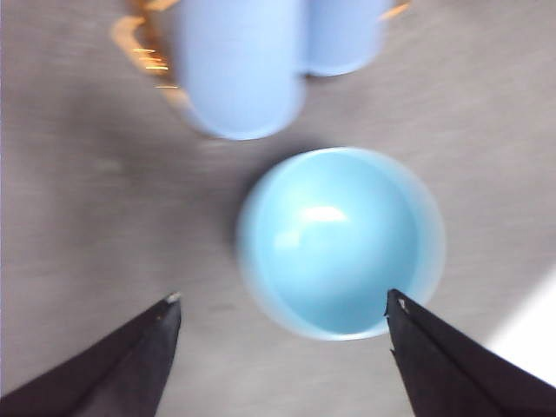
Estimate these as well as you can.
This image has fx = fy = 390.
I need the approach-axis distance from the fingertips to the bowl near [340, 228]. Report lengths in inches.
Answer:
approx. 7 inches
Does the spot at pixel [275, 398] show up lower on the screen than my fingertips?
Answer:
yes
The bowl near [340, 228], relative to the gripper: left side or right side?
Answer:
right
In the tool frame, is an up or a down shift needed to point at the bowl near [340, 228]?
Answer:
down
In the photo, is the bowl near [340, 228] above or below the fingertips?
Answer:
above
